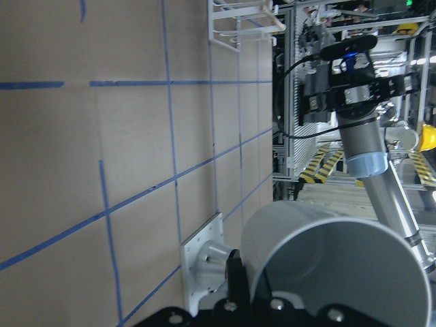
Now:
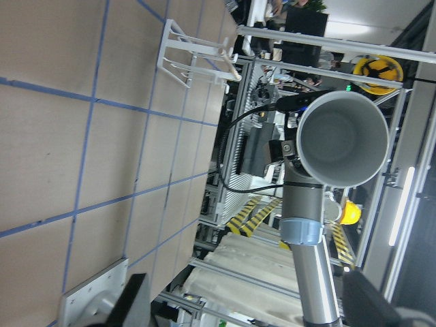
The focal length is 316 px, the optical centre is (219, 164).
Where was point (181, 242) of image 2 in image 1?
[261, 196]
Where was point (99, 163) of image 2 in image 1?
[184, 135]
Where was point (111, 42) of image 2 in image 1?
[171, 30]
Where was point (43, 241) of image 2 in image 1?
[159, 202]
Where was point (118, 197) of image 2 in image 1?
[203, 161]
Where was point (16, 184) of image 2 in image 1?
[134, 160]
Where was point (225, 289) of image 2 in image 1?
hidden
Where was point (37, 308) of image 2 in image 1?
[166, 254]
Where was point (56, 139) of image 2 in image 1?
[151, 120]
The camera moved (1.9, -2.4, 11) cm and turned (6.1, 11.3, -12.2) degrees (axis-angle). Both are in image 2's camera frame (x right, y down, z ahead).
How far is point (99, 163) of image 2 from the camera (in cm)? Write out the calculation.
In image 1: (184, 135)
Lens distortion: small
Without the rotation = (184, 135) rotated by (-6.1, -11.3, 12.2) degrees = (123, 154)
Parallax in x = 123 - 99 = 24 px
Pixels from centre = 123 - 219 = -96 px
Depth = (focal length * move right - pixels from centre * move ahead) / parallax = (316 * 1.9 - (-96) * 11) / 24 = (600.4 - (-1056)) / 24 = 1656.4 / 24 = 69.0 cm
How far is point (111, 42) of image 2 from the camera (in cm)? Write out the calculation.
In image 1: (171, 30)
Lens distortion: small
Without the rotation = (171, 30) rotated by (-6.1, -11.3, 12.2) degrees = (135, 50)
Parallax in x = 135 - 111 = 24 px
Pixels from centre = 135 - 219 = -84 px
Depth = (focal length * move right - pixels from centre * move ahead) / parallax = (316 * 1.9 - (-84) * 11) / 24 = (600.4 - (-924)) / 24 = 1524.4 / 24 = 63.5 cm
